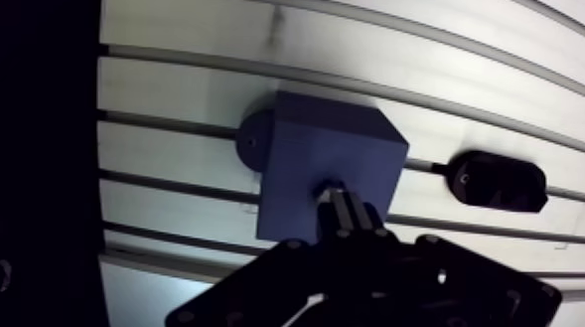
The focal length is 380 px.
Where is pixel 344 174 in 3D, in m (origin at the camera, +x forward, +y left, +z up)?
(0.209, -0.028, -0.006)

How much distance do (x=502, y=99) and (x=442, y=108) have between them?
0.171 ft

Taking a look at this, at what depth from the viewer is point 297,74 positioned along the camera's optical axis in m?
0.261

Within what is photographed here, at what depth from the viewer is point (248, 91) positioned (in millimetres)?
259

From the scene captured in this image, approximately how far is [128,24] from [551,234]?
1.427ft

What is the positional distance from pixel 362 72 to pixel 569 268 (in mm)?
346

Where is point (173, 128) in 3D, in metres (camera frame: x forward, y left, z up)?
(0.271, 0.087, 0.026)

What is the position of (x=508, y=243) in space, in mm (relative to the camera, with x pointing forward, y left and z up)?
(324, -211, -76)

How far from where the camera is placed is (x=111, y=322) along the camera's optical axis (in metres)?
0.329

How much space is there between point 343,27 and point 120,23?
0.153m

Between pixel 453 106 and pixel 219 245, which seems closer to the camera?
pixel 453 106

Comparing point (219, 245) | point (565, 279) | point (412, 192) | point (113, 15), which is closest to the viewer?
point (113, 15)

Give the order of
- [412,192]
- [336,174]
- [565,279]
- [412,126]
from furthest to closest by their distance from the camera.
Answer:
[565,279] → [412,192] → [412,126] → [336,174]

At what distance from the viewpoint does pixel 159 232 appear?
1.022 feet

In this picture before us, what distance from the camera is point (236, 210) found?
29.7cm

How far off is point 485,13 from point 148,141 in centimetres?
26.8

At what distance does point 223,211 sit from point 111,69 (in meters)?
0.140

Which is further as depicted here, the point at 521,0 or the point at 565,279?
the point at 565,279

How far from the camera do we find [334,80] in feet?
0.861

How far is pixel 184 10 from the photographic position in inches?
9.17

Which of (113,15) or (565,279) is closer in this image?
(113,15)

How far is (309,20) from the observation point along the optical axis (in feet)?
0.786

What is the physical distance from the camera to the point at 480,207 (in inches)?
11.26
